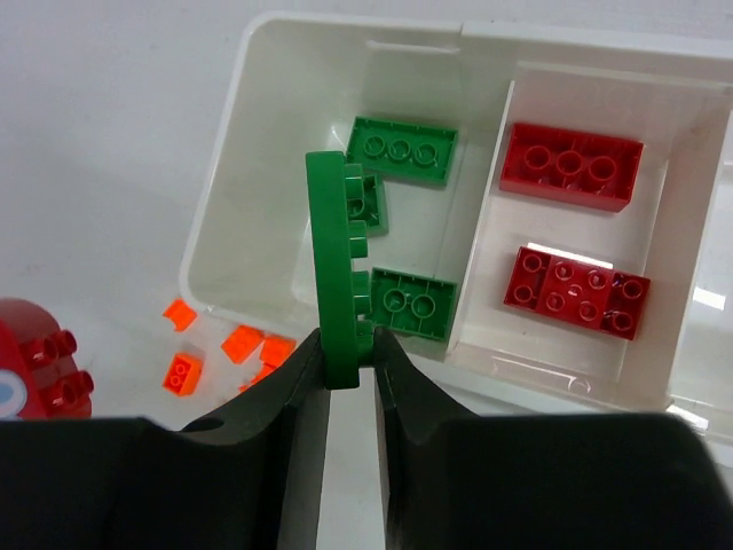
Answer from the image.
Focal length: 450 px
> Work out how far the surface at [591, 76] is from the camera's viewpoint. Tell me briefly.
The depth of the surface at [591, 76] is 18 cm.
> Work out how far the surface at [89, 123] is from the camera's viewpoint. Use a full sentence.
Seen from the camera, the surface at [89, 123] lies at a depth of 34 cm.
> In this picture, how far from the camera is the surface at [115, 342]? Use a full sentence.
As far as I can tell, the surface at [115, 342] is 32 cm from the camera.
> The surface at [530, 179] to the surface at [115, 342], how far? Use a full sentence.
Taking depth into account, the surface at [530, 179] and the surface at [115, 342] are 29 cm apart.
